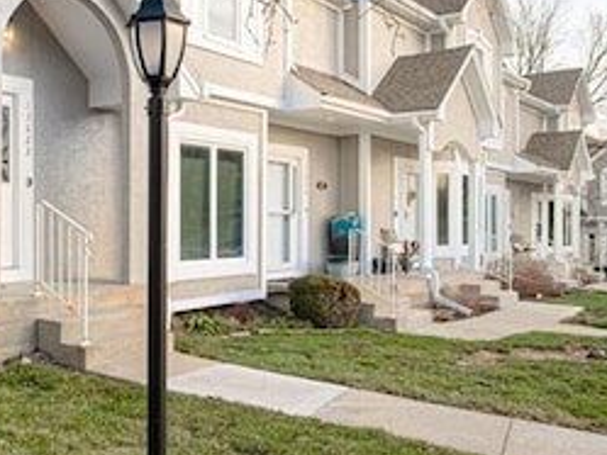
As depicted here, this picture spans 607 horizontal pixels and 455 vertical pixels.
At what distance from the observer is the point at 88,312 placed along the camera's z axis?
331 inches

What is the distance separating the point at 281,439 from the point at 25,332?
146 inches

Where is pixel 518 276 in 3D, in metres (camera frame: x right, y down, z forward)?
(6.11, 1.42, 21.42)

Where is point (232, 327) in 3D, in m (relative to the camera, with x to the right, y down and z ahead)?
(-1.17, 1.60, 11.45)

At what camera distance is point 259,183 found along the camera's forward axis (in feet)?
41.5

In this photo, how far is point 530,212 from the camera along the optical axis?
92.5 feet

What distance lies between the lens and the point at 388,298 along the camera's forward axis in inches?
534

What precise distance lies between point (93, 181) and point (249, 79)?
3765mm

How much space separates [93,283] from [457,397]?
4.89m

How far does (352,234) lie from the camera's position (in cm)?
1567

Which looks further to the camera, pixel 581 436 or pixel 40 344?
pixel 40 344

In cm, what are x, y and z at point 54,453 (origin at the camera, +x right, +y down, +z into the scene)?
(-176, 160, 491)

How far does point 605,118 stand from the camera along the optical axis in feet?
124

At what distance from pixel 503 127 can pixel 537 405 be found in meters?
17.9

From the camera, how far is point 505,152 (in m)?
24.4

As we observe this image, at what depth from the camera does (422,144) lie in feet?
51.8

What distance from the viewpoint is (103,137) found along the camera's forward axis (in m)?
9.94

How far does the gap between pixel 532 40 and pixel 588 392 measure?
101 ft

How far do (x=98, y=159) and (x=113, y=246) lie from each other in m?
1.25
